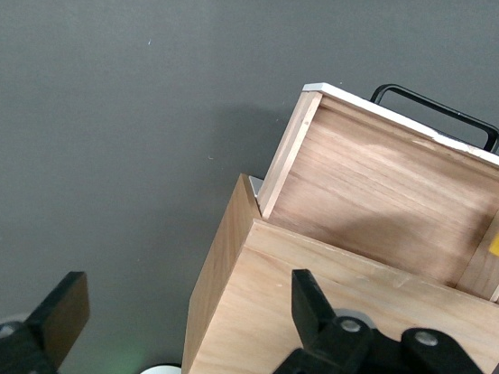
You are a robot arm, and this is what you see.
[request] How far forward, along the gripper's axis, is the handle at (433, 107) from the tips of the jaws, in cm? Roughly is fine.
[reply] About 25 centimetres.
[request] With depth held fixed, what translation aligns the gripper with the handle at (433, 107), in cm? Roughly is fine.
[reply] Right 26 centimetres, up 10 centimetres.
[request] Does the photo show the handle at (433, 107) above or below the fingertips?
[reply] Above.
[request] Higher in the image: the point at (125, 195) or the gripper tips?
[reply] The point at (125, 195).
